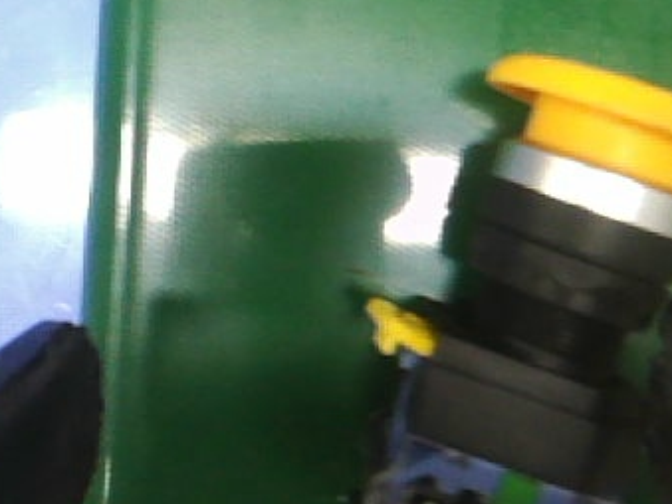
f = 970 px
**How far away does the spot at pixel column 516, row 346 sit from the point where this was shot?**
12.9 centimetres.

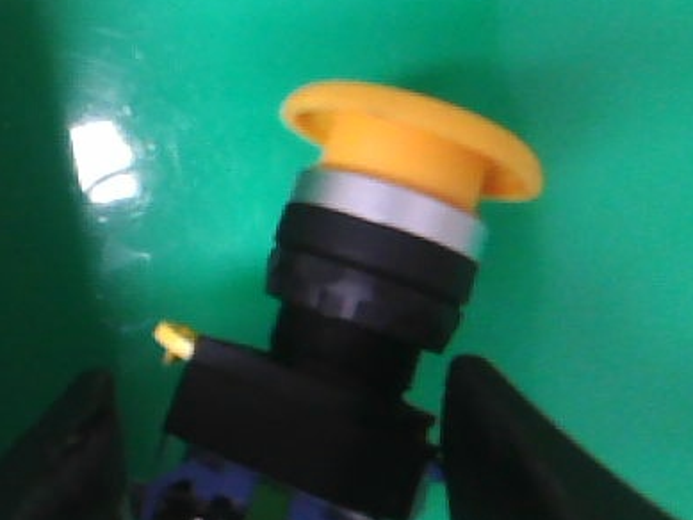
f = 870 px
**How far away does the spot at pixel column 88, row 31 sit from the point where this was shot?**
16.1 centimetres.

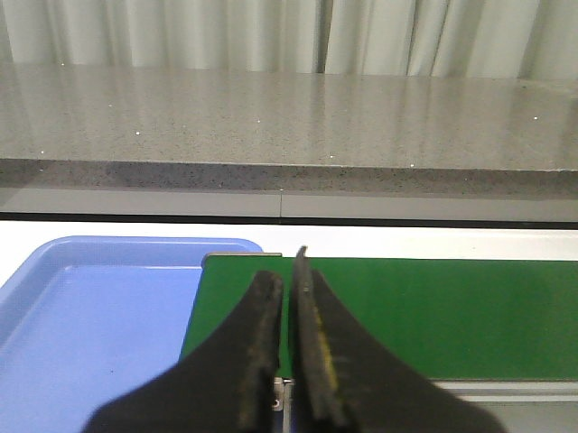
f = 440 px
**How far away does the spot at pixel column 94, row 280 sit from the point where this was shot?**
51.0 centimetres.

